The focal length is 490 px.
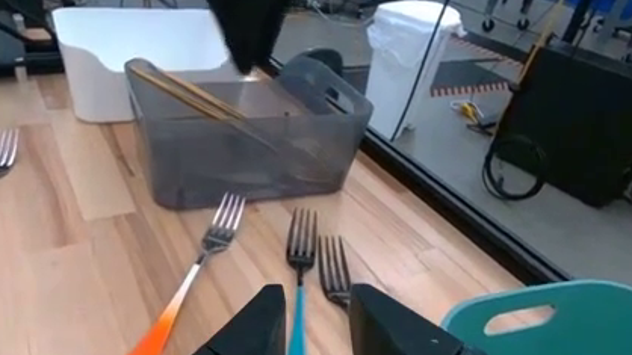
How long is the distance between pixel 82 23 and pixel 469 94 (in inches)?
119.01

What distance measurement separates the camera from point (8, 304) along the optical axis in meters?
0.28

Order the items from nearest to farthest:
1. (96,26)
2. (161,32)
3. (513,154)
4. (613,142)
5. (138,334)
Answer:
(138,334), (96,26), (161,32), (613,142), (513,154)

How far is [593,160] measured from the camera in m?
2.15

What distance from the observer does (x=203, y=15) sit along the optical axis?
63.1 centimetres

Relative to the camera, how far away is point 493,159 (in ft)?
7.90

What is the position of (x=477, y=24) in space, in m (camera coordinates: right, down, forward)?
(1.376, -1.305, 4.442)

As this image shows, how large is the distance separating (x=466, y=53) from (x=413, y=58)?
6.725 feet

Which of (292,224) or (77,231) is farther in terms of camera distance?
(292,224)

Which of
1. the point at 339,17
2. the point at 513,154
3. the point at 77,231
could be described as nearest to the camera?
the point at 77,231

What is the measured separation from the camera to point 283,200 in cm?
43.6

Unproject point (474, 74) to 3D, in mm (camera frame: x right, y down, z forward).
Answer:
(1107, -718, 3618)

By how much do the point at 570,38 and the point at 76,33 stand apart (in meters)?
3.24

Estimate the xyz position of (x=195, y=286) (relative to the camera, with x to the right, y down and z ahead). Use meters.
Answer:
(-0.082, 0.075, 0.325)

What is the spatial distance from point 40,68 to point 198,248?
37.2cm

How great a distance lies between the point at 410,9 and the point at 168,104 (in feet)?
6.49

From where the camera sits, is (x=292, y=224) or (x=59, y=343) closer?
(x=59, y=343)

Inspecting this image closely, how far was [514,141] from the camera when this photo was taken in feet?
7.46

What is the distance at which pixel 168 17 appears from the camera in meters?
0.62

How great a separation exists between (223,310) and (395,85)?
204.3 centimetres

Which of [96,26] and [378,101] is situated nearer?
[96,26]

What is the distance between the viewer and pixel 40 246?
1.083 feet

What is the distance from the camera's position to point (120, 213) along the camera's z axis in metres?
0.38
